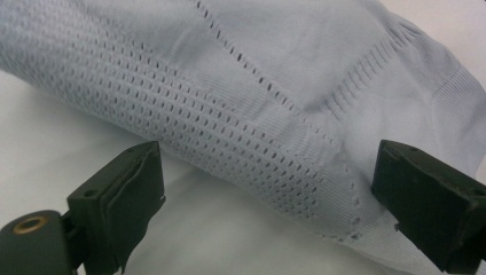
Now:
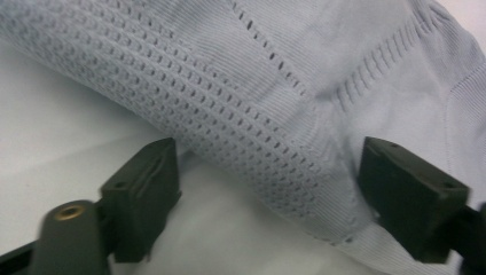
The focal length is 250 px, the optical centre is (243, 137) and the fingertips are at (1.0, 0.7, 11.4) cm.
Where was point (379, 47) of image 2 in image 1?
[360, 62]
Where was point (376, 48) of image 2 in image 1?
[357, 63]
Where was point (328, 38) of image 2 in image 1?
[309, 59]
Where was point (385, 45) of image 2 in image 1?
[365, 60]
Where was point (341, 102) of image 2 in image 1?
[332, 112]
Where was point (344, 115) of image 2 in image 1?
[339, 123]
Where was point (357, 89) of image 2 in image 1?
[345, 100]
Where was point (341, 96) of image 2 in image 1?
[331, 107]
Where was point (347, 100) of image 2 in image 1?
[338, 110]
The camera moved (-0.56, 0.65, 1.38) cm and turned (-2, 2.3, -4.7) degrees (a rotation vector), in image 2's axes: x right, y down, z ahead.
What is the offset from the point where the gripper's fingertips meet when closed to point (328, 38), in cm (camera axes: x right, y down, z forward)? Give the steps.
Match in image 1: (309, 59)
Lens distortion: small
With the camera's turn undone = (309, 59) rotated by (2, -2.3, 4.7) degrees = (306, 55)
Parallax in x = 306 - 328 = -22 px
Pixels from centre = 306 - 243 = 63 px
Depth = (focal length * move right - pixels from centre * move ahead) / parallax = (250 * (-0.56) - 63 * 1.38) / (-22) = (-140 - 86.94) / (-22) = -226.94 / (-22) = 10.3 cm
Right of the camera = (x - centre x) * depth / focal length = (328 - 243) * 10.3 / 250 = 3.5 cm
Down from the camera = (y - centre y) * depth / focal length = (38 - 137) * 10.3 / 250 = -4.1 cm
Offset = (right, down, depth) - fingertips = (3.5, -4.1, 10.3) - (1.0, 0.7, 11.4) = (2.5, -4.8, -1.1) cm
Is that point where the fingertips would close? no
